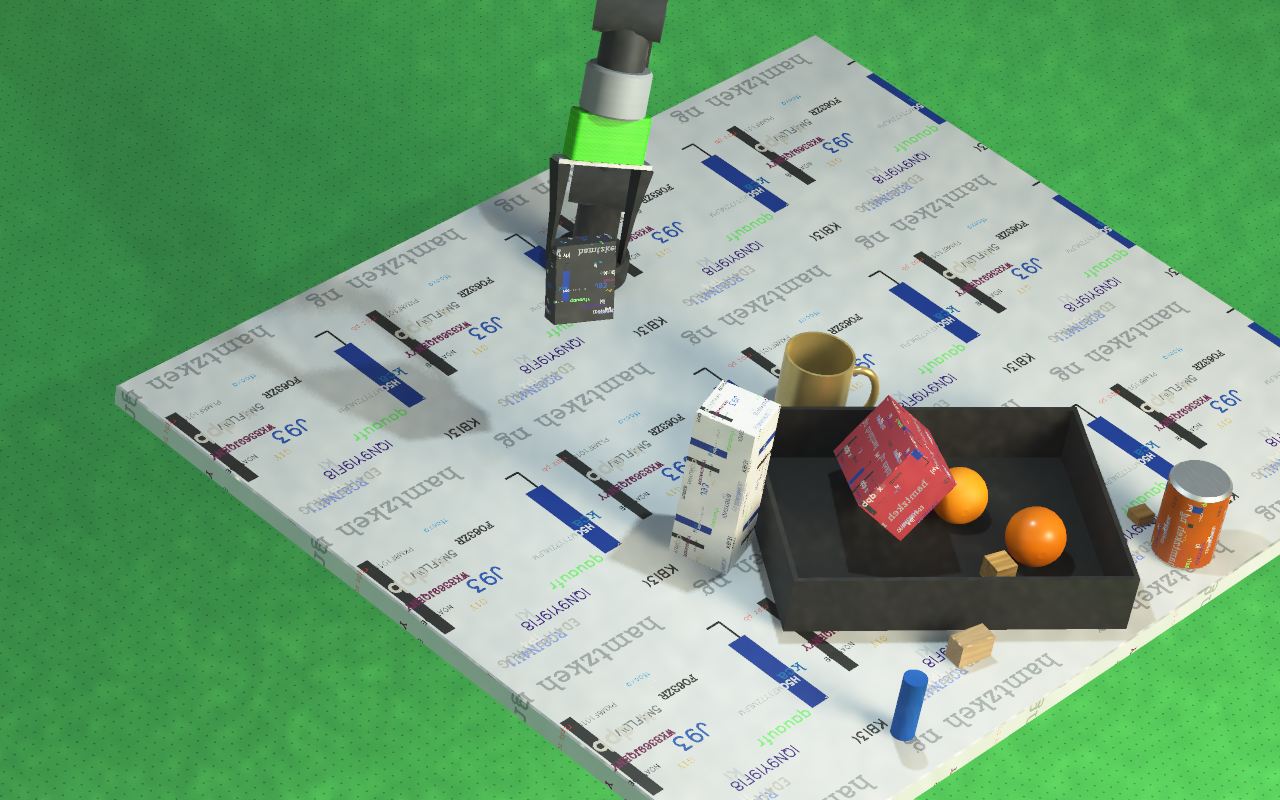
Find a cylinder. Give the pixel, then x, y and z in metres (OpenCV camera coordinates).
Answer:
[909,705], at (0.291, 0.330, 5.082)

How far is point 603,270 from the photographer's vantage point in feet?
17.226

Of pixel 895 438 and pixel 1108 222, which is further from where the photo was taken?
pixel 1108 222

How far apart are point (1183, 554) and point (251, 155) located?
1.997 metres

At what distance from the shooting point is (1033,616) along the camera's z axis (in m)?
5.277

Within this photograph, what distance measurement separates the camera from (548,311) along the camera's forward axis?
17.263ft

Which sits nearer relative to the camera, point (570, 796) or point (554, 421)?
point (554, 421)

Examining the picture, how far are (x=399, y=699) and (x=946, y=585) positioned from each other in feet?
3.490

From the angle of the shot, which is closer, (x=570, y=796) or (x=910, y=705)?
(x=910, y=705)

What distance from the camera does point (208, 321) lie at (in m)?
6.587

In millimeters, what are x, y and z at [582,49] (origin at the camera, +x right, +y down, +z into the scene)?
(-88, -538, 7233)

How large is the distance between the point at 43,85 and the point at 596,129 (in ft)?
6.446

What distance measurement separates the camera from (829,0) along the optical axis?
7.435 metres

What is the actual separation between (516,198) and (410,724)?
2.353 feet

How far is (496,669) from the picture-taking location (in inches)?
201.17

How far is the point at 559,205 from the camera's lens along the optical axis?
5.207m

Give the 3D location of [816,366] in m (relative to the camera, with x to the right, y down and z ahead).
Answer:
(0.206, -0.039, 5.498)

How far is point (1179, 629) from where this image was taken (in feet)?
20.919
